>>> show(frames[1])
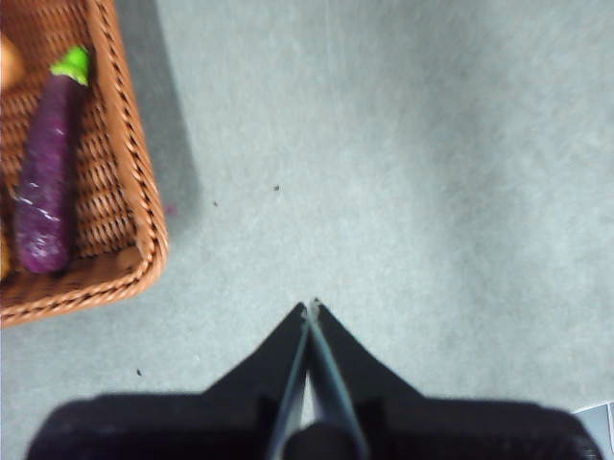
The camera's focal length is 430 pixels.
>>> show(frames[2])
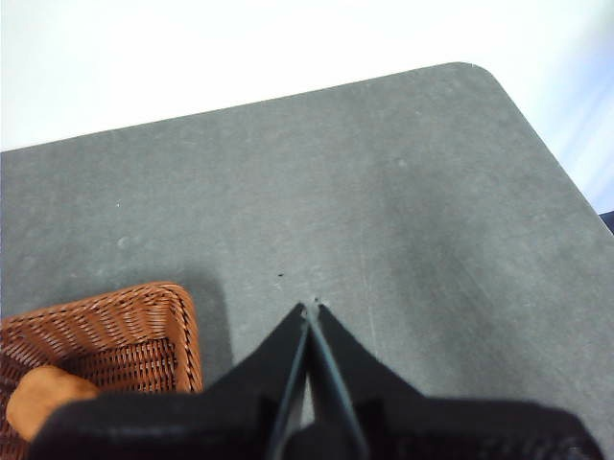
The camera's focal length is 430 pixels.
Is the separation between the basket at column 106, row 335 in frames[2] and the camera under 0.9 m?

yes

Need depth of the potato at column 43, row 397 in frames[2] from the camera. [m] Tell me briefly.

0.343 m from the camera.

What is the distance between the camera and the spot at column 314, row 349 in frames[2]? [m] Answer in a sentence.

It's roughly 0.110 m from the lens.

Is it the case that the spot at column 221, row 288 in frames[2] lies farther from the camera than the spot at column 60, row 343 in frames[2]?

yes

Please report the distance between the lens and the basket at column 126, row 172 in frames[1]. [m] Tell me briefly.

Approximately 0.301 m.

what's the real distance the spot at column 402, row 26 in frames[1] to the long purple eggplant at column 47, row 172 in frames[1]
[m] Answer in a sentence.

They're about 0.303 m apart.

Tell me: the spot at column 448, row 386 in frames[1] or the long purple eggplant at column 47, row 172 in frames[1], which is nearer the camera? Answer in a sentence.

The long purple eggplant at column 47, row 172 in frames[1] is closer.

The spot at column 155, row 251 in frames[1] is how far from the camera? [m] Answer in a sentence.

It's about 0.288 m away.

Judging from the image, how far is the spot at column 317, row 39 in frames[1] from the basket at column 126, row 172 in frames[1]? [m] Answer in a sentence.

My estimate is 0.193 m.

